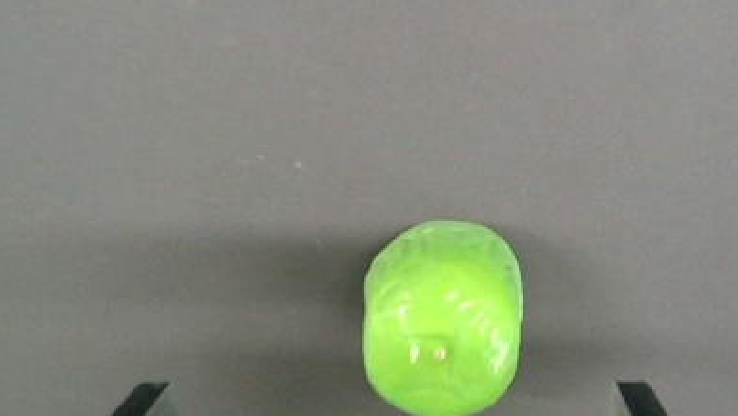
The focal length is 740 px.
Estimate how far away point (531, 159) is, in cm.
32.6
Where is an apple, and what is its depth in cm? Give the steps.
Position in the image: (443, 319)
Edge pixels: (363, 320), (523, 320)
Apparent span = 523 − 363 = 160 px
Actual span ≈ 6.0 cm
Depth = focal length × actual span / apparent span = 740 × 6.0 / 160 = 27.8 cm
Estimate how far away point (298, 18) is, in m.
0.319
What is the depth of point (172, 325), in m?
0.347
